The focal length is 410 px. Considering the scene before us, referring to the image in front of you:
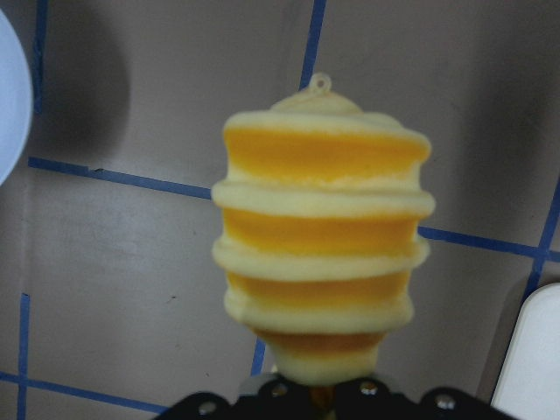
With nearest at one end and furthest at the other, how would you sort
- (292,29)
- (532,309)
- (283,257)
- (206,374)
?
(283,257), (292,29), (532,309), (206,374)

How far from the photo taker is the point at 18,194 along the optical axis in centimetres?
39.4

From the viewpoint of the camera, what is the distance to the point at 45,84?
37.1 cm

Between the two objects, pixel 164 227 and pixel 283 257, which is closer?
pixel 283 257

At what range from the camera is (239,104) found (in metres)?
0.363

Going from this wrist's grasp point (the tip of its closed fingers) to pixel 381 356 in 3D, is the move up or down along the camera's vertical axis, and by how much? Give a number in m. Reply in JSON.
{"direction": "down", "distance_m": 0.086}

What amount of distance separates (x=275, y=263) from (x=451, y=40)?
0.316 metres

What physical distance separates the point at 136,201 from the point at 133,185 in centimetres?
1.5

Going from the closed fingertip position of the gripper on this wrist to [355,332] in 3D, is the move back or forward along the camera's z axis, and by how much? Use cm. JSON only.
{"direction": "back", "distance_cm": 5.0}

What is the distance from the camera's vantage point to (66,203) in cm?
39.2

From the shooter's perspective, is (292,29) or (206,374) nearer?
(292,29)

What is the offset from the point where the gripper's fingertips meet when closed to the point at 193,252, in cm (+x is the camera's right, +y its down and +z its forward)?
(-9.7, -1.7, 23.2)

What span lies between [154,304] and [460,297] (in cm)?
29.6

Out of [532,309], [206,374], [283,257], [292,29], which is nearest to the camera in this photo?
[283,257]

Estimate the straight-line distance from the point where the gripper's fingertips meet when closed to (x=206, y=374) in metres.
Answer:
0.294

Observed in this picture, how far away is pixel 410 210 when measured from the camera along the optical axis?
4.36 inches

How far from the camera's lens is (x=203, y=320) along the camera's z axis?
15.97 inches

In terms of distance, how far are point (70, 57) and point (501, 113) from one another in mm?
383

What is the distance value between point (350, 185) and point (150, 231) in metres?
0.320

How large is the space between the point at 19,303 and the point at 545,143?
0.525 m

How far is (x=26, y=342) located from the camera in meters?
0.425

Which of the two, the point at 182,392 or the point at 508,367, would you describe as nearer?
the point at 508,367

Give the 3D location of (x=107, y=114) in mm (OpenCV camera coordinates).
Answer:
(-160, -88, 373)

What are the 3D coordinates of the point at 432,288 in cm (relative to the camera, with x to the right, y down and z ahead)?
(14.2, 7.4, 38.2)

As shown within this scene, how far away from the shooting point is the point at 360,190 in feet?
0.353

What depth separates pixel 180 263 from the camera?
39.6 cm

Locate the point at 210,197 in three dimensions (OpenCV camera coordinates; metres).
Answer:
(-0.067, -0.012, 0.380)
